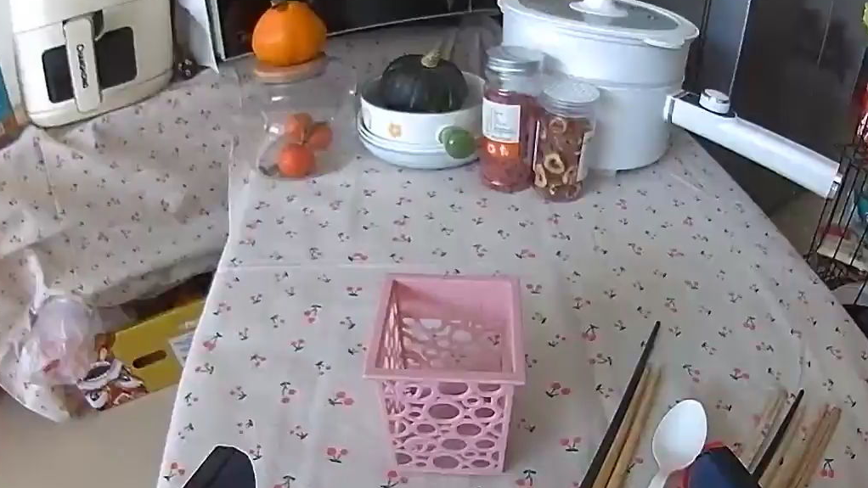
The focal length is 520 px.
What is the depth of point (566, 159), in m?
0.510
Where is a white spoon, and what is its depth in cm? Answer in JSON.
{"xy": [682, 435], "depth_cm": 31.7}
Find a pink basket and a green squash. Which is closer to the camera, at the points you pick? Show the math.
Pink basket: pixel (446, 351), depth ~ 32.9 cm
Green squash: pixel (417, 83), depth ~ 53.6 cm
Comparison: 32.9 < 53.6
Closer: pink basket
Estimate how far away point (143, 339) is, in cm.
63.8
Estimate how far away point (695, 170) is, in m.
0.613
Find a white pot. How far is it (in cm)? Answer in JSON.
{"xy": [620, 45], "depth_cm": 46.3}
